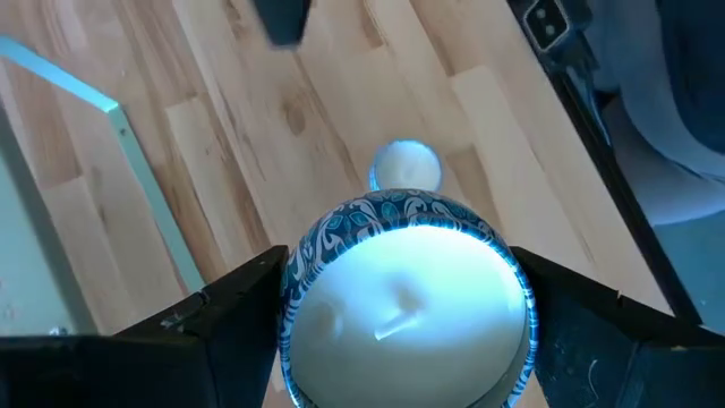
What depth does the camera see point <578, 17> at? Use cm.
about 32.0 centimeters
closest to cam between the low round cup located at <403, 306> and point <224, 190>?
the low round cup located at <403, 306>
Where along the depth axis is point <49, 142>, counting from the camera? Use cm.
about 33.6 centimeters
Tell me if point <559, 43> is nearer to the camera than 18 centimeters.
no
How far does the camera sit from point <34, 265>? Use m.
about 0.177 meters
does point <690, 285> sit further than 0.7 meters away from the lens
no
